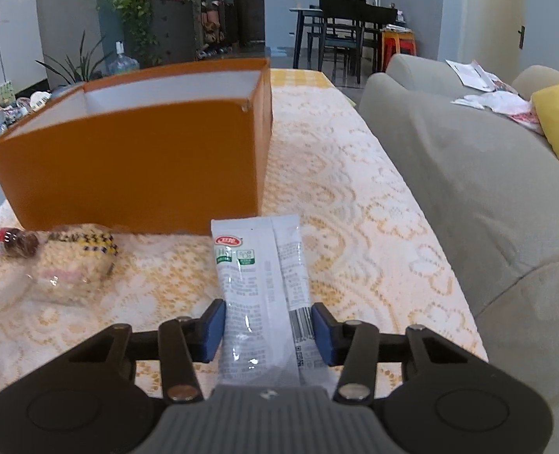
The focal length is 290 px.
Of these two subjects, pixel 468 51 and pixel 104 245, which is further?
pixel 468 51

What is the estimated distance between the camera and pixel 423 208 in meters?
0.543

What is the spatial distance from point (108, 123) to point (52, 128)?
59 mm

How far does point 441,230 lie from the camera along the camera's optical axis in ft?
1.551

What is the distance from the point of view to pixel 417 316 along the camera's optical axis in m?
0.186

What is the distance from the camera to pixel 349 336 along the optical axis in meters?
0.096

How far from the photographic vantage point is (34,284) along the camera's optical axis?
199mm

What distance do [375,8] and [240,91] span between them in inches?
110.79

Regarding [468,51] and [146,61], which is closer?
[468,51]

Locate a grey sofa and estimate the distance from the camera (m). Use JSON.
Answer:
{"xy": [469, 178], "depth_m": 0.426}

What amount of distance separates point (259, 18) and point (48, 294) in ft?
20.104

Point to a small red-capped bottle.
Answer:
[12,242]

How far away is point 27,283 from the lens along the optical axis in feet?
0.651

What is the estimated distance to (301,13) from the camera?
98.57 inches

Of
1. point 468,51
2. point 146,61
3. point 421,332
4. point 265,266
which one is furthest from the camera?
point 146,61

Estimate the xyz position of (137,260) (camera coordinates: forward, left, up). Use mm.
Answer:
(222, 118, -27)

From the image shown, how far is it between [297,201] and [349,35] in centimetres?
373.2

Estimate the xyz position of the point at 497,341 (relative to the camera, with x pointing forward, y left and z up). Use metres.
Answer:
(0.283, -0.289, -0.145)

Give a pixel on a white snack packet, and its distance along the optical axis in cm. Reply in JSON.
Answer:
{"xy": [262, 284], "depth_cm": 15.1}

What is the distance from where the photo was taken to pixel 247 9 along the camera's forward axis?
460.1 centimetres
